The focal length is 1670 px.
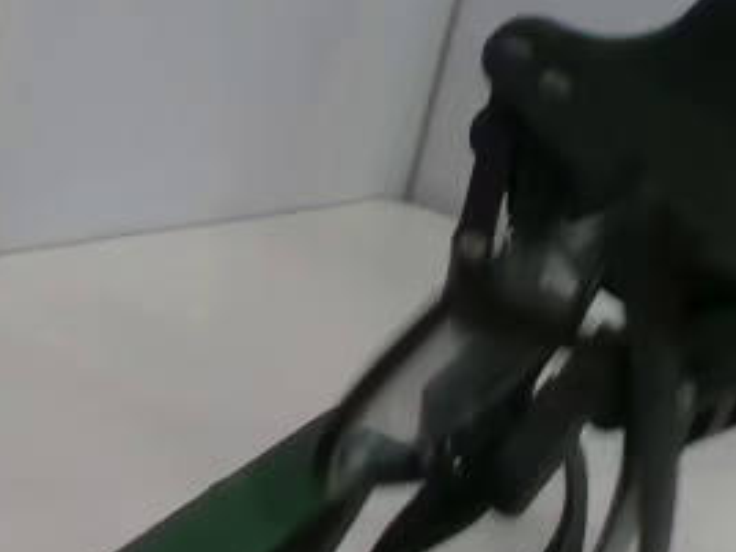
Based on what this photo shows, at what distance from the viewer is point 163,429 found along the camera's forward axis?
0.52m

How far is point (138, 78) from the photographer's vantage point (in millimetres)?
676

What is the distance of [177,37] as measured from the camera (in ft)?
2.26

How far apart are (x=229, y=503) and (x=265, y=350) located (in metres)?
0.34

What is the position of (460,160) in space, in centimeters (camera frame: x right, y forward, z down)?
(5.1, 92.0, -6.4)

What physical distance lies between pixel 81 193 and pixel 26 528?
9.95 inches

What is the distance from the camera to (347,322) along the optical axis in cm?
68.4

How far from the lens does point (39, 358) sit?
0.55m

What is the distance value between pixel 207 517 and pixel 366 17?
1.898ft

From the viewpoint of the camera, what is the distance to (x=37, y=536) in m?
0.43

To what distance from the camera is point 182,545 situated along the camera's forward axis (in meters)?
0.27

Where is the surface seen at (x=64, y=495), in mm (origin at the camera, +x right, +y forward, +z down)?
(-83, 459, 60)

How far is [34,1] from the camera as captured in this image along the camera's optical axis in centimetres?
60.3

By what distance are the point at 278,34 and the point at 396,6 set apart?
11.1 centimetres

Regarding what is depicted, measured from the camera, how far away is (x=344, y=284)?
0.74 m

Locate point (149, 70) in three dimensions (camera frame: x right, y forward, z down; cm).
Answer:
(-8.9, 68.0, -8.4)
